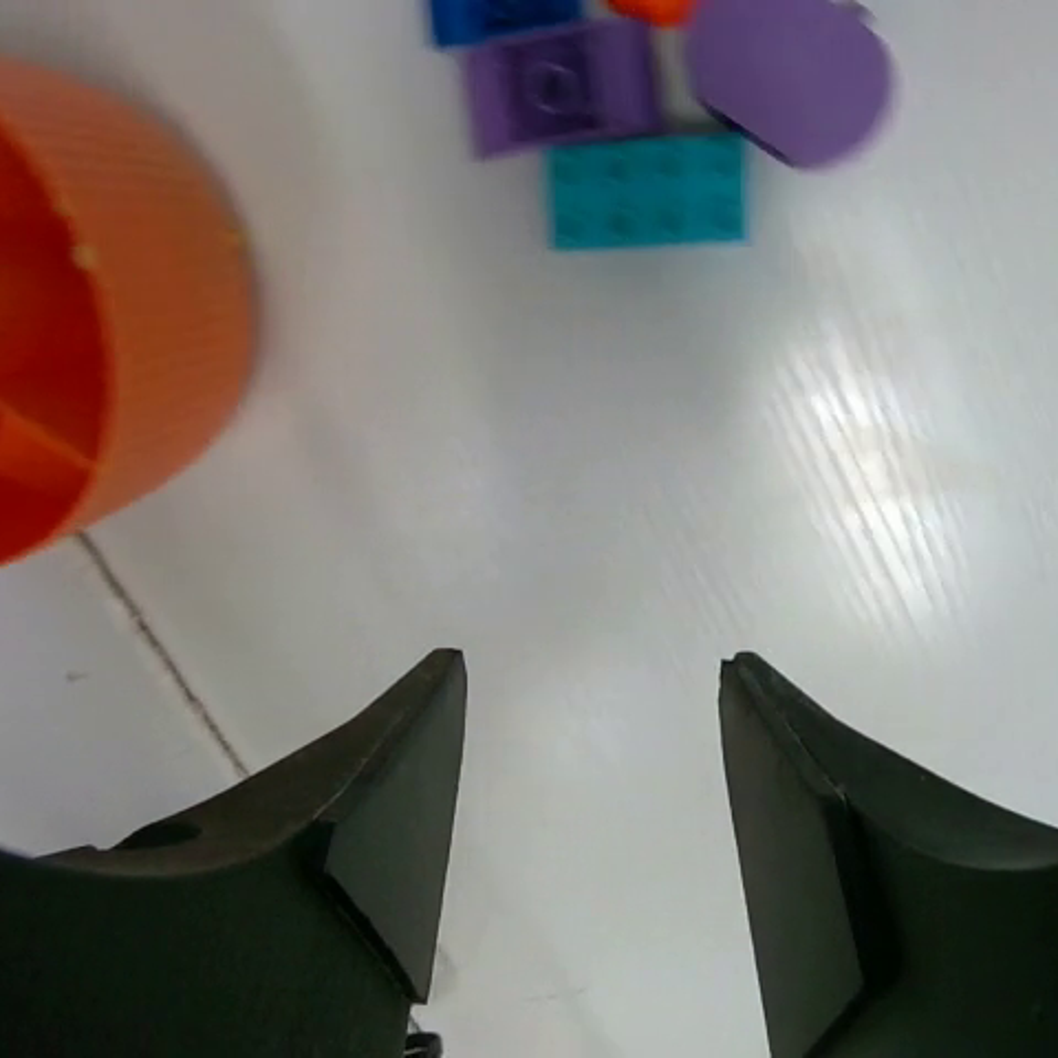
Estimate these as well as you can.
the tray camera depth (cm): 23.7
length estimate for the teal brick (cm): 6.1
width (the teal brick) (cm): 3.2
